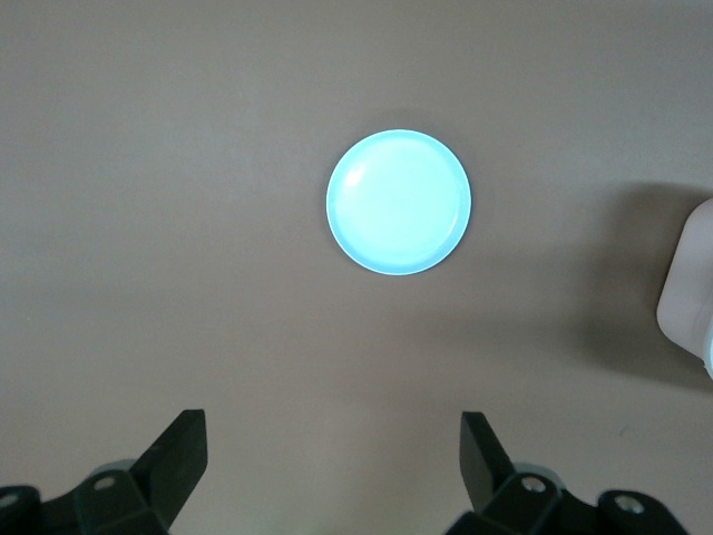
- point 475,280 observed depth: 58 centimeters
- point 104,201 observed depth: 61 centimeters
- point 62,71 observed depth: 58 centimeters
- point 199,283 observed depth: 62 centimeters
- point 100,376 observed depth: 65 centimeters
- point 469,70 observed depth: 54 centimeters
